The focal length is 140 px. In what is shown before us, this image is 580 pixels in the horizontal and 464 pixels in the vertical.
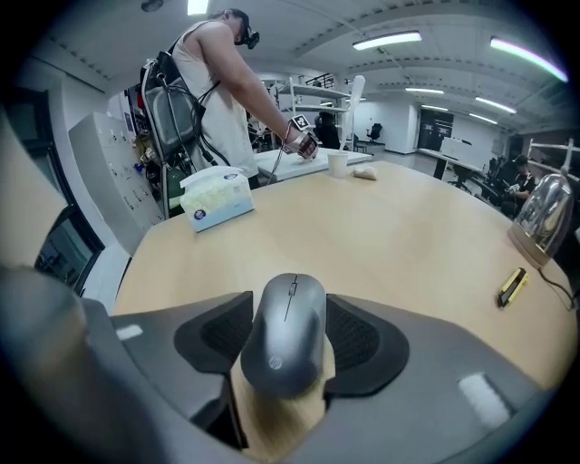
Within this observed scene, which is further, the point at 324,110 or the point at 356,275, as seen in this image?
the point at 324,110

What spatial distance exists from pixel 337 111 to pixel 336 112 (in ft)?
0.89

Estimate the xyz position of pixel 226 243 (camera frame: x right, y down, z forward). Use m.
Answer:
(-0.107, 0.027, 0.217)

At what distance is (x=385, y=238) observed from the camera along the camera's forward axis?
18.3cm

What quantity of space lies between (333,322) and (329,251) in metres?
0.11

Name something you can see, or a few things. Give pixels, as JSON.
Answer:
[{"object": "grey computer mouse", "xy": [288, 335]}]

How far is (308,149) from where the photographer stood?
49.3 cm

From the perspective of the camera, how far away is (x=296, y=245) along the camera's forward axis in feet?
0.65

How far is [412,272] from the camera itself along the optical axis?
13.1cm

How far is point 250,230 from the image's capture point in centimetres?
23.8

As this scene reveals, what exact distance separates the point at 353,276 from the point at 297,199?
213 mm

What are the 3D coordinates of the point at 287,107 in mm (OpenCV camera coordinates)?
(-39, -2476, 2294)

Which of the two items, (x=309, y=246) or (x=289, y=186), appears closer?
(x=309, y=246)

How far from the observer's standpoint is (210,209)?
24.1cm

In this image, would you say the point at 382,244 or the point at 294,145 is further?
the point at 294,145

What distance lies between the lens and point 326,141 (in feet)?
4.44

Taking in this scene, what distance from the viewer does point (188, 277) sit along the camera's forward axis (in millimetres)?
165

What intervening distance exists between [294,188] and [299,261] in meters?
0.24
